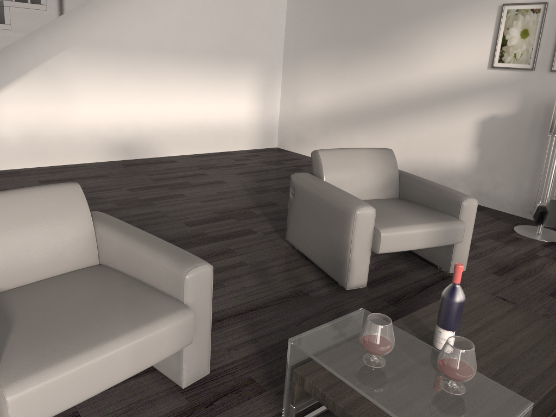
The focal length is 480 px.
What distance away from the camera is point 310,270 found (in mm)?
3095

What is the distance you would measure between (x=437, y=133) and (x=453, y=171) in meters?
0.45

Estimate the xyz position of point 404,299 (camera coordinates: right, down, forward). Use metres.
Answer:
(0.73, 0.64, 2.79)

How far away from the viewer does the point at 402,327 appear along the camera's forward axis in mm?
2017

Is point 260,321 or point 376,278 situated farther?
point 376,278

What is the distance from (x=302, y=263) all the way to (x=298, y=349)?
1459mm

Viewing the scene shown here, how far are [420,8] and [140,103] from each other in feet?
10.9

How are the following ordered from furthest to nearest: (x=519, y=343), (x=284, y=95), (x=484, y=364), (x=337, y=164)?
(x=284, y=95)
(x=337, y=164)
(x=519, y=343)
(x=484, y=364)

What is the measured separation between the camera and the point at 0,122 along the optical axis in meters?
4.83

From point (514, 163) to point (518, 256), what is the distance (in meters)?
1.31

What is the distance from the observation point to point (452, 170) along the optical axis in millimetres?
5080

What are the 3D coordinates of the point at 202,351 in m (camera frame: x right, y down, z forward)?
(-0.30, 0.64, 1.90)

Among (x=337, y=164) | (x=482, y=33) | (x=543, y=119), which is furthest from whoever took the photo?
(x=482, y=33)

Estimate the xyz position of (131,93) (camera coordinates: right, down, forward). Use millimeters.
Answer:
(-1714, -1123, 5615)

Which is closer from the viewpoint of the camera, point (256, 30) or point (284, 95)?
point (256, 30)

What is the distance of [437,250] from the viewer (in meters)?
3.21

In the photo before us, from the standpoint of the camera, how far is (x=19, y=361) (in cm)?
138

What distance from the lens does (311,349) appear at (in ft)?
5.41

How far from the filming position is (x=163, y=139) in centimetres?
602

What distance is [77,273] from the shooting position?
198 centimetres

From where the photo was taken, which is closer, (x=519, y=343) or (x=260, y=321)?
(x=519, y=343)

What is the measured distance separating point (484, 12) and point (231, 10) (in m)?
3.08

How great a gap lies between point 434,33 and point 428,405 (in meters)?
4.45
